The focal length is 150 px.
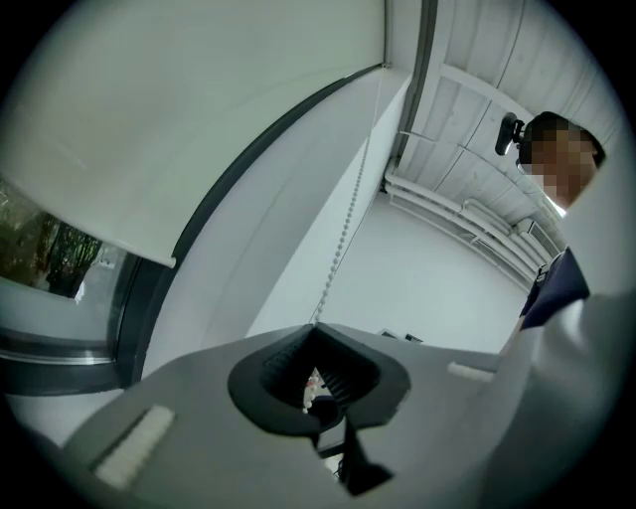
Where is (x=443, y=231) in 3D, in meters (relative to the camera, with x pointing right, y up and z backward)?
(1.709, 0.270, -1.596)

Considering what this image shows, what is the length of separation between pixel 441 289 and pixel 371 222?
1216mm

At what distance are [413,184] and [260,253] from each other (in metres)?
1.812

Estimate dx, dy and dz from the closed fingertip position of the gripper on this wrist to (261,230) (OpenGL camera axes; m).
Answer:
(-0.096, 0.091, -0.140)

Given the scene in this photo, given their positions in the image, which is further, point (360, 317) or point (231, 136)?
point (360, 317)

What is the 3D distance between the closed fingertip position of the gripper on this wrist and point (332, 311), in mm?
1626

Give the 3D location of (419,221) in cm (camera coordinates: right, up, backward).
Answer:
(139.8, 40.1, -171.0)

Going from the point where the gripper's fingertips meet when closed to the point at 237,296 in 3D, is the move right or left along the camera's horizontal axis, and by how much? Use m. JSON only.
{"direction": "left", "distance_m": 0.131}

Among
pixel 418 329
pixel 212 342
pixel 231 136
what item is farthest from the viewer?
pixel 418 329

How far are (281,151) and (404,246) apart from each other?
5.953 feet

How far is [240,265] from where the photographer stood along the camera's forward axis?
0.238 meters

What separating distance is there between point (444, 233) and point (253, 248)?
7.555 ft

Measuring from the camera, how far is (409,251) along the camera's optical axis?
1643mm

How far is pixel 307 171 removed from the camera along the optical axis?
0.275 metres

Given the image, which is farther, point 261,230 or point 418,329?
point 418,329

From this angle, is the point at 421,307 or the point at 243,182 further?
the point at 421,307

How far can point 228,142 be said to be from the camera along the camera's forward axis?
10.38 inches

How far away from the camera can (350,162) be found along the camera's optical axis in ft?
0.873

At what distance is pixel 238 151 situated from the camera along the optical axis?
0.951ft

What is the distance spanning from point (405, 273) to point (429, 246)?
503 mm

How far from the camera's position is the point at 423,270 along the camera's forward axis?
155.5cm

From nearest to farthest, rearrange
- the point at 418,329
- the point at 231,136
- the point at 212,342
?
the point at 212,342
the point at 231,136
the point at 418,329

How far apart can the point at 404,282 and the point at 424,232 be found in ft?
2.372

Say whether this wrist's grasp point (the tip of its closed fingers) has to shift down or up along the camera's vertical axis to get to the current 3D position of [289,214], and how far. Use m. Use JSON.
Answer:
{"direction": "up", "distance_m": 0.117}

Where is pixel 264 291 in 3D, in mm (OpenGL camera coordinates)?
(-73, -61, -218)

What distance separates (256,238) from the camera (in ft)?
0.812

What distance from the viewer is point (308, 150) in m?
0.296
